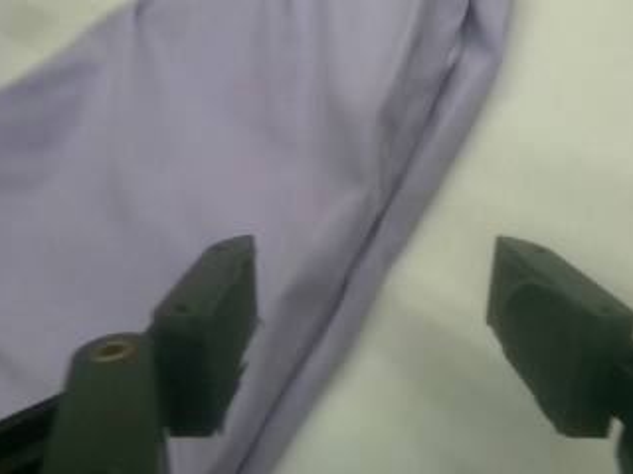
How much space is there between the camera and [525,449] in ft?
0.386

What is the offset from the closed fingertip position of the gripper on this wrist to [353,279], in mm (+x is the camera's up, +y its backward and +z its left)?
(-8, -34, 1)

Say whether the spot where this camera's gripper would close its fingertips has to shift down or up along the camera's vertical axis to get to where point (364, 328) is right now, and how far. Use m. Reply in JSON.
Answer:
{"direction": "down", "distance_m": 0.024}

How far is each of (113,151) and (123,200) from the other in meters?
0.030

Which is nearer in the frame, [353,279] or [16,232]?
[353,279]

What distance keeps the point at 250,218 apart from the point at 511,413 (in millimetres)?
111

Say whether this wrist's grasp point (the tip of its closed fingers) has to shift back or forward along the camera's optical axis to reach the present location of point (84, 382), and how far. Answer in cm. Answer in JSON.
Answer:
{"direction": "back", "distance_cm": 5.2}

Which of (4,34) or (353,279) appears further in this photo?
(4,34)

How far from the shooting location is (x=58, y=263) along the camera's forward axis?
178mm

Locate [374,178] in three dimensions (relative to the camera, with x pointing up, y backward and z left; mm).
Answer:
(21, -155, -21)

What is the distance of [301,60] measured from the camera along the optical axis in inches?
7.44

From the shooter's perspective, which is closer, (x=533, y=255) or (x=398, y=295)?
(x=533, y=255)

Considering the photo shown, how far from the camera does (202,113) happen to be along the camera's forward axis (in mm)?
199

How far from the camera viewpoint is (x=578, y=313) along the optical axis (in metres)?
0.067

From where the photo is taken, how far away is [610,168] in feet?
0.501

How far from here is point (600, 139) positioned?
0.159m

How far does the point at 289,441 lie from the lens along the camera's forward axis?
0.131 m

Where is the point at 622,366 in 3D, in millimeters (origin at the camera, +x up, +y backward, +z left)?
(-20, -64, -48)

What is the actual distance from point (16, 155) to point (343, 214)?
6.58 inches

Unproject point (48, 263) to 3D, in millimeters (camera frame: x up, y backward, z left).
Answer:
(-11, -179, 109)

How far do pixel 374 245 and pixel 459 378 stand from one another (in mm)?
51

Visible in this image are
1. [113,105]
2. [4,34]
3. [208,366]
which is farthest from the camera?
[4,34]

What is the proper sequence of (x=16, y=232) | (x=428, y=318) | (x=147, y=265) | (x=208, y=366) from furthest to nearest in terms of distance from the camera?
(x=16, y=232), (x=147, y=265), (x=428, y=318), (x=208, y=366)

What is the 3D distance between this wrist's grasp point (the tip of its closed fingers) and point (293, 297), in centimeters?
3.9

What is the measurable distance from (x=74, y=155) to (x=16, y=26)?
0.142 metres

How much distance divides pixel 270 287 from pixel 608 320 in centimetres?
10.0

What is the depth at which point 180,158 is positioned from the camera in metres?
0.189
